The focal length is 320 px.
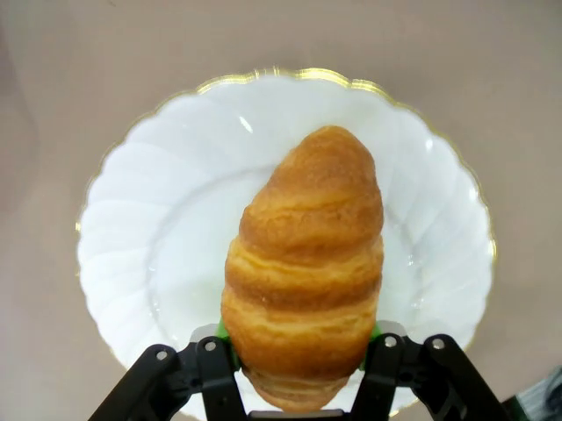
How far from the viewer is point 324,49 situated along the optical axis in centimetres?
11.8

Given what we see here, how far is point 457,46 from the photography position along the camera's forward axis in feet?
0.369

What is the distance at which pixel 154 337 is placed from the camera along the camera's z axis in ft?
0.536

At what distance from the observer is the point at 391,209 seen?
0.130 meters

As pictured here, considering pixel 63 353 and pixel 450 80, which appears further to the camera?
pixel 63 353

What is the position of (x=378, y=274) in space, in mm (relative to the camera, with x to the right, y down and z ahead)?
(33, 19, 103)

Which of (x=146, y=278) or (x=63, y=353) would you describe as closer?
(x=146, y=278)

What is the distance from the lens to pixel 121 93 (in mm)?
128

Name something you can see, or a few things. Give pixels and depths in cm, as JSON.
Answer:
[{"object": "croissant", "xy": [307, 263], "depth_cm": 9.7}]

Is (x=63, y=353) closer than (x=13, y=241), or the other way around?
(x=13, y=241)

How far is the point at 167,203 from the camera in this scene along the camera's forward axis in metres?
0.134

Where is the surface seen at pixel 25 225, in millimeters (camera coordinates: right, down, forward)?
(-164, 6, 157)

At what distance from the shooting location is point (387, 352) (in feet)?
0.307

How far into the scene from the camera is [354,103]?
0.370ft

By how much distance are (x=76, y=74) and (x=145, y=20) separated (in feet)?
0.149

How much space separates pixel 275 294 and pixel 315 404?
59 mm

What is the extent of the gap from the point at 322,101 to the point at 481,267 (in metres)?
0.110

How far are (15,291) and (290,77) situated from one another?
0.806 ft
